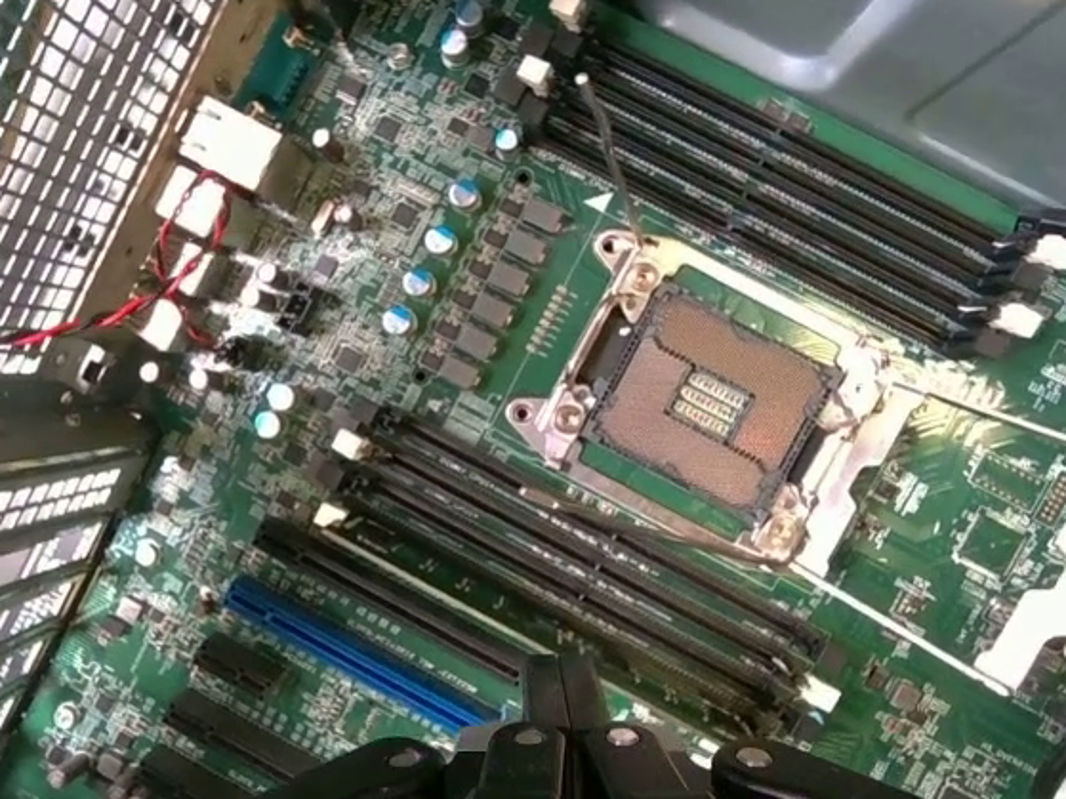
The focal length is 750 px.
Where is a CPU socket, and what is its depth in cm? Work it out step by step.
Position in the image: (763, 430)
Endpoints: (583, 336), (852, 479)
Apparent size = sqrt((852 - 583)**2 + (479 - 336)**2) = 305 px
Actual size ~ 8.6 cm
Distance from the camera = focal length * actual size / apparent size = 750 * 8.6 / 305 = 21.1 cm
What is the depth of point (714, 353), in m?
0.219
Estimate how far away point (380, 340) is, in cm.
22.7
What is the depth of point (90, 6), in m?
0.153
